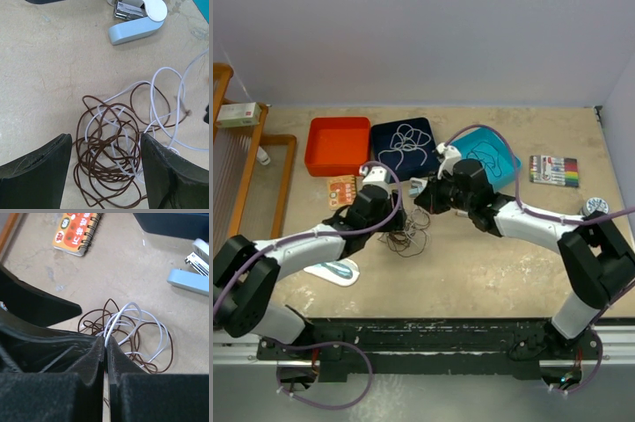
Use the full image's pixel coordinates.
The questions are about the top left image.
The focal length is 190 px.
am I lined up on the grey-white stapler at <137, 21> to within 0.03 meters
no
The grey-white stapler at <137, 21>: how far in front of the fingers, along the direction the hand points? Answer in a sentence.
For the fingertips to be even with the grey-white stapler at <137, 21>, the arm must advance 11.6 centimeters.
